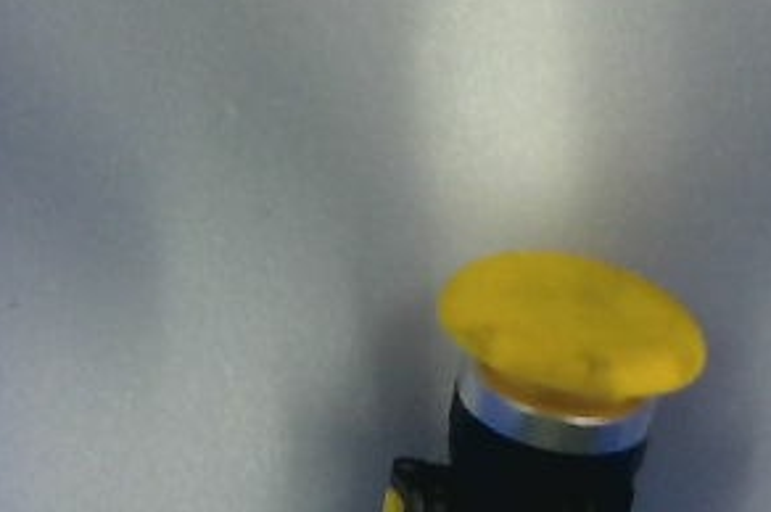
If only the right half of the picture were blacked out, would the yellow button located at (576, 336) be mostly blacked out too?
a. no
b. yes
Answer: b
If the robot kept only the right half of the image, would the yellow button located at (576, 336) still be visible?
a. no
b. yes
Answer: b
